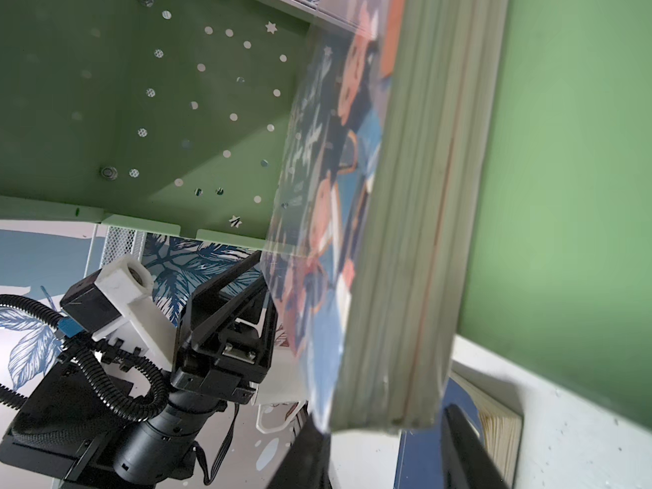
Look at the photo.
1. I want to know how far the surface at 205,7 is from the camera.
(a) 0.62 metres
(b) 0.29 metres
b
2. I want to know how far the surface at 331,373 is from the camera.
(a) 0.14 metres
(b) 0.08 metres
b
3. I want to know how far the surface at 458,27 is from the camera.
(a) 0.06 metres
(b) 0.12 metres
a
4. I want to know how far the surface at 238,29 is from the camera.
(a) 0.44 metres
(b) 0.29 metres
b
